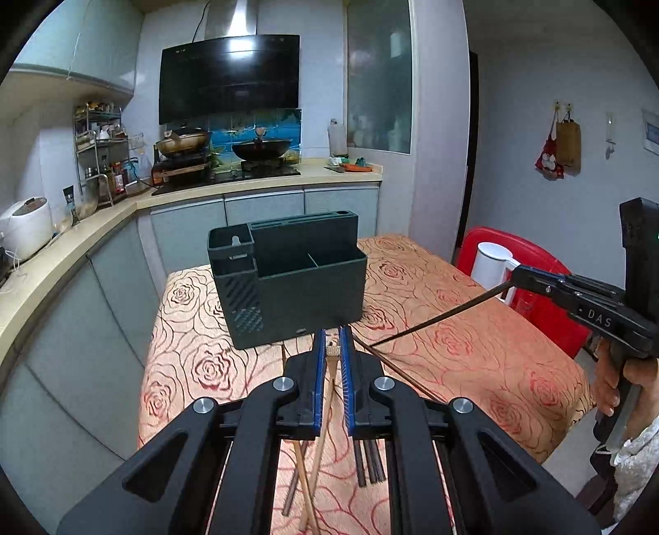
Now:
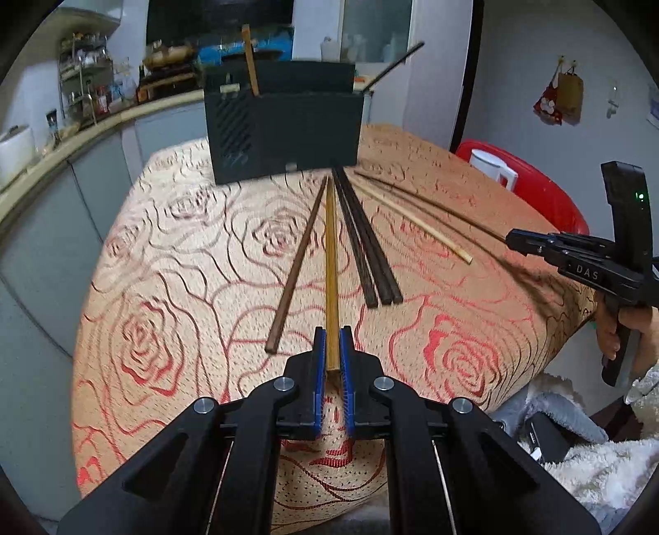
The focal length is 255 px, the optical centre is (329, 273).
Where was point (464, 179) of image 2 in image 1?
[465, 310]
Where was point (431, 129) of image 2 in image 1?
[438, 218]
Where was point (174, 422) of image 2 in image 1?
on the gripper
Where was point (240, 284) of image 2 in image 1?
hidden
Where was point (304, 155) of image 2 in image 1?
[312, 319]
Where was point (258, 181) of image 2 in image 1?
[272, 348]
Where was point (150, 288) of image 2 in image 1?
hidden
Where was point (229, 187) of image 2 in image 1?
[246, 353]
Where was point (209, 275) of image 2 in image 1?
hidden
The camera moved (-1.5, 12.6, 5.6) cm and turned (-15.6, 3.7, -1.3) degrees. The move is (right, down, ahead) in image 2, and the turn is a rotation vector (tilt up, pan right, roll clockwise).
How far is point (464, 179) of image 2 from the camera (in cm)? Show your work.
Match in image 1: (465, 310)
Lens distortion: too large to triangulate
Depth ≈ 38.4 cm
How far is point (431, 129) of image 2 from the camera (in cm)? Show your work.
Match in image 1: (438, 218)
Lens distortion: too large to triangulate
Depth ≈ 94.1 cm
